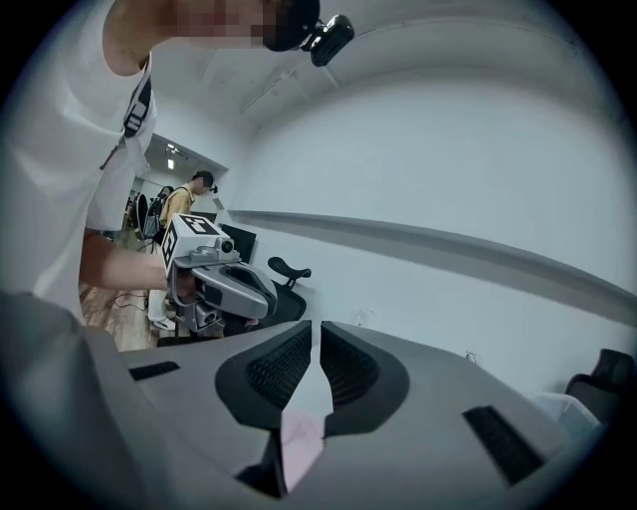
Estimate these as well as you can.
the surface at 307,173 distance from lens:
114.6 cm
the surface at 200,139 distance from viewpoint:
148.4 cm
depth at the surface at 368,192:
81.1 cm
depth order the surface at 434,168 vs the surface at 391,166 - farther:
The surface at 391,166
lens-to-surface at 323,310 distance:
102.2 cm
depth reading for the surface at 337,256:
103.7 cm
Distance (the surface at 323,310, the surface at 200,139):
265.0 cm
